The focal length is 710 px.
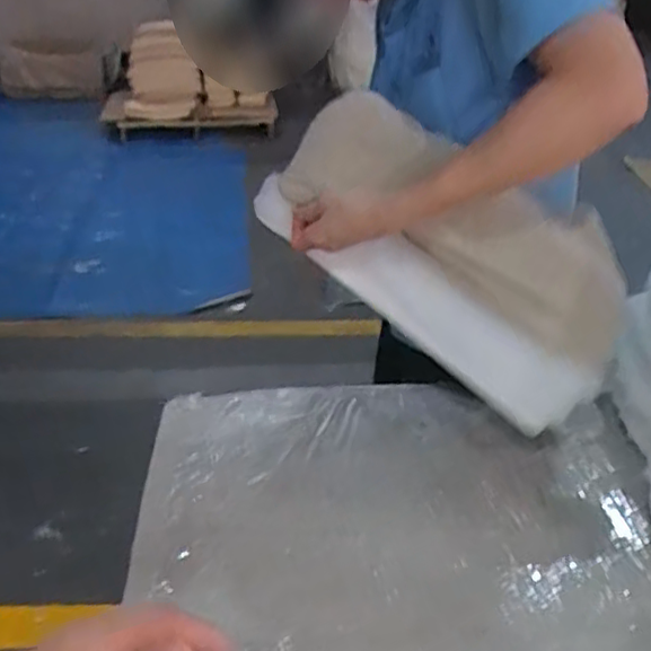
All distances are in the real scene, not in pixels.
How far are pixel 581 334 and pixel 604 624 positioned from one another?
1.062ft

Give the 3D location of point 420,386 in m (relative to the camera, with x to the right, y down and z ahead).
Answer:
(0.143, 0.092, 1.080)

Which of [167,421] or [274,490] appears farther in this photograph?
[167,421]

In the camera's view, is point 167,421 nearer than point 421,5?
No

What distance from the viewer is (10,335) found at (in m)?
2.491

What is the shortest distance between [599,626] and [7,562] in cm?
144.3

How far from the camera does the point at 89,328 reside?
2605mm

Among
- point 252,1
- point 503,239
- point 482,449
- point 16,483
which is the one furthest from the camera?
point 252,1

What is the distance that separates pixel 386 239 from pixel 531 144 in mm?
188

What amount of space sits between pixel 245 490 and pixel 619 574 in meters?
0.442

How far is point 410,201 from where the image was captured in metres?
0.791

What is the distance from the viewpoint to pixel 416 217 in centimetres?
80.7

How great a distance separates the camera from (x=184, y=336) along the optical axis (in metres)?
2.624

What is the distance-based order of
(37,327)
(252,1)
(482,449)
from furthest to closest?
(37,327)
(252,1)
(482,449)

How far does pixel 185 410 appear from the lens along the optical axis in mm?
1051

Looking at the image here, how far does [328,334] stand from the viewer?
263.1 cm

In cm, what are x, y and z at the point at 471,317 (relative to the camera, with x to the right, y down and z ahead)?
(18.0, -0.9, 89.1)

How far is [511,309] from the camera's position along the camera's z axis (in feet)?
2.857

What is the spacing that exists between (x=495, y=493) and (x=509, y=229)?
329 mm

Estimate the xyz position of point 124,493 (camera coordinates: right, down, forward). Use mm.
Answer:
(-541, 453, 1890)

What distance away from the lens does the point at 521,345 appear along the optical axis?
0.890 metres

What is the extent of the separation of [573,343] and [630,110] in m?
0.274
